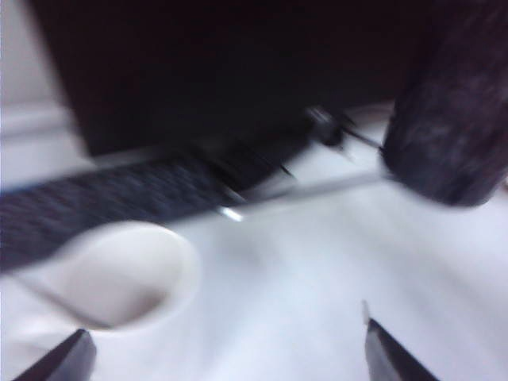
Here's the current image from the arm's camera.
sideways and up-down end effector shift to the black cup @ (x=448, y=119): 99 mm to the right; 25 mm up
lateral correction for the white cup @ (x=120, y=274): left
left or right from the gripper to the dark keyboard @ (x=104, y=199): left
